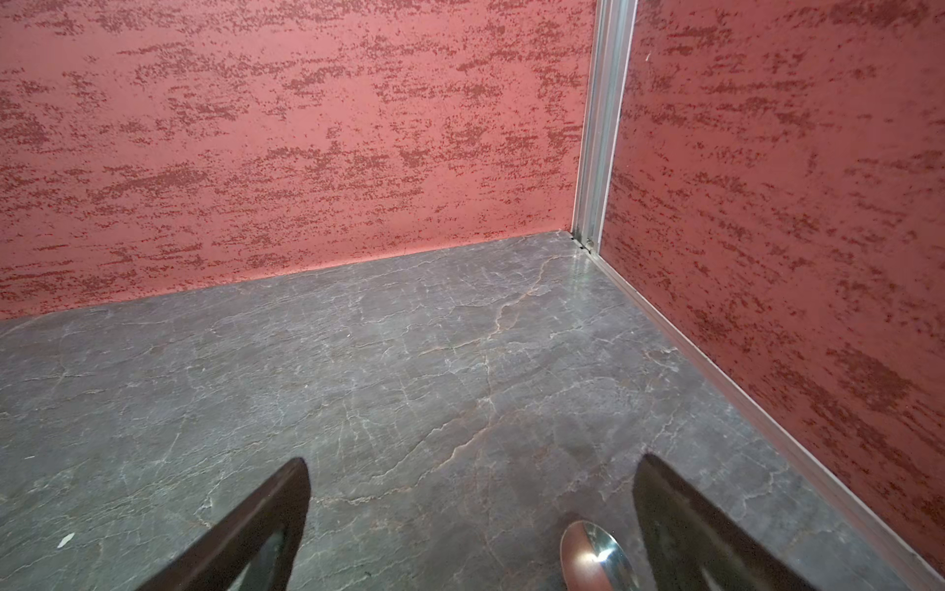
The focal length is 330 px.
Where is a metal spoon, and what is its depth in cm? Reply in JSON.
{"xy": [595, 565], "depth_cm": 16.6}
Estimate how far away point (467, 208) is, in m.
0.477
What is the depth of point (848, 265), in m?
0.220
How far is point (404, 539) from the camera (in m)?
0.192
